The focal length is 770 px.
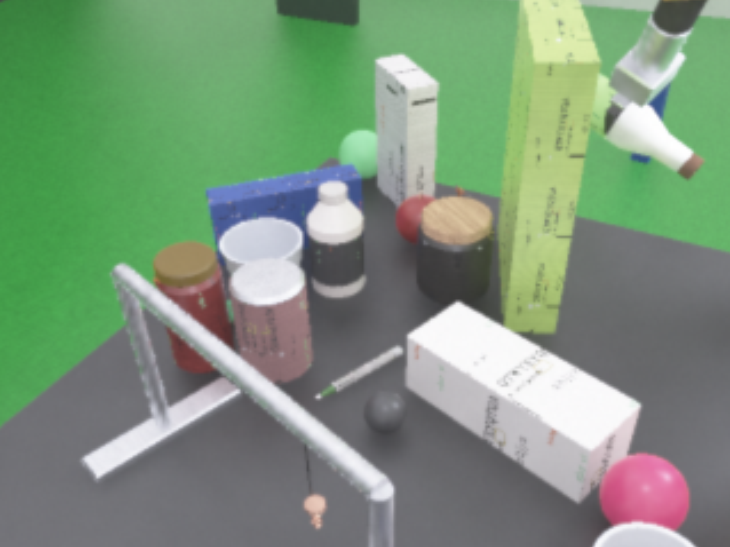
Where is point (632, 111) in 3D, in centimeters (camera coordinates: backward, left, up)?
(-99.3, -33.3, 20.0)

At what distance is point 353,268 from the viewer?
878 mm

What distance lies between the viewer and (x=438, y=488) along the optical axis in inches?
26.17

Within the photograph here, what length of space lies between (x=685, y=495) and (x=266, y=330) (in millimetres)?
387

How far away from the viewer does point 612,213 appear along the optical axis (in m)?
2.17

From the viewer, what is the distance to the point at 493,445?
703 mm

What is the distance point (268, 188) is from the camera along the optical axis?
36.48 inches

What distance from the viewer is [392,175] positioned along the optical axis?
103.4 centimetres

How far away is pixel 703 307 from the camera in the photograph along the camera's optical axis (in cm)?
85.9

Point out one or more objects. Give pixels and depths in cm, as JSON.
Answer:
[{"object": "ball", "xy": [644, 493], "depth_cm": 58.3}, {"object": "box", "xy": [520, 399], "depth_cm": 65.7}, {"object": "can", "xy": [271, 319], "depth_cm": 72.4}]

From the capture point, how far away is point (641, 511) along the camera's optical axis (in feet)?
1.91

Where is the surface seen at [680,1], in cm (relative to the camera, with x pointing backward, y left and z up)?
(-83.0, -32.4, 27.7)
